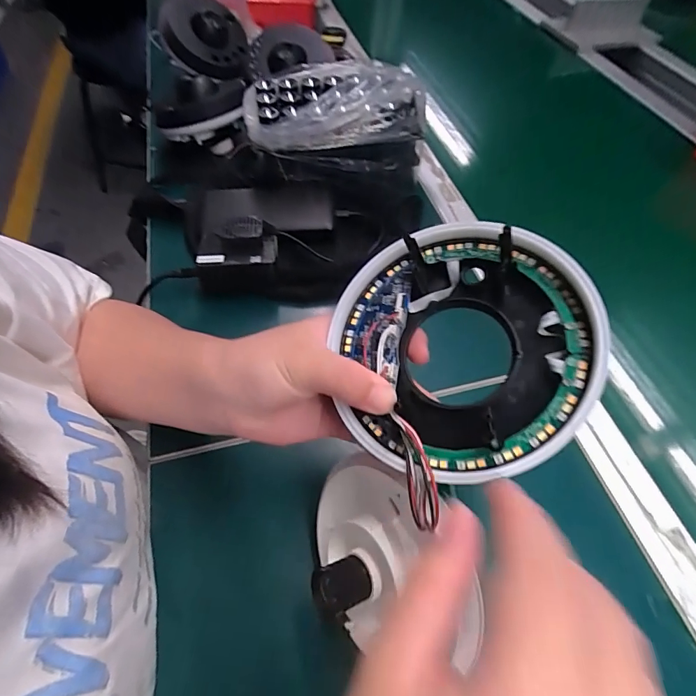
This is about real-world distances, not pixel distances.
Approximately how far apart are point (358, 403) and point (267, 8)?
839 mm

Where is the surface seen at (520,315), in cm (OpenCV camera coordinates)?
(9.2, -1.7, 22.6)

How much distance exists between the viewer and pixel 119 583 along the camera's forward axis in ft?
0.765

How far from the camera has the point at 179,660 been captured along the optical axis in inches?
11.36

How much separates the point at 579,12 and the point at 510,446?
97.5 centimetres

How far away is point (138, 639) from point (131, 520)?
0.209 feet

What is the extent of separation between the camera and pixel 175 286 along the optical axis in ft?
1.446

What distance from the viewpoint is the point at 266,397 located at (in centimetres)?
22.5

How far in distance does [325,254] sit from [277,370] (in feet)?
0.871

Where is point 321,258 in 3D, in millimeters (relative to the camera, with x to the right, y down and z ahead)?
(-28, -97, 454)

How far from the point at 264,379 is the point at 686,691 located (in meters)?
0.323

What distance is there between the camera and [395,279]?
0.798 feet

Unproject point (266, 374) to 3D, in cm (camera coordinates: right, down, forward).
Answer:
(-4.2, 1.4, 21.9)

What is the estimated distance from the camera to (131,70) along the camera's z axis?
1155 mm

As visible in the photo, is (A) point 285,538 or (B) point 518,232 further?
(A) point 285,538

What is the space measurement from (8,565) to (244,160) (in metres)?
0.509

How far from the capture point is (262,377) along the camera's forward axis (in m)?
0.220

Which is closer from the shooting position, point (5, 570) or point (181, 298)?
point (5, 570)

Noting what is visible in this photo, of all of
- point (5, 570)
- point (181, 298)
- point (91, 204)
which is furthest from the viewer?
point (91, 204)

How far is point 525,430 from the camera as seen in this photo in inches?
7.69

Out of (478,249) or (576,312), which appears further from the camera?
(478,249)

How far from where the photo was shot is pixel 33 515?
0.192 m

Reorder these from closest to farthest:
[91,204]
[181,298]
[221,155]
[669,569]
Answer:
1. [669,569]
2. [181,298]
3. [221,155]
4. [91,204]
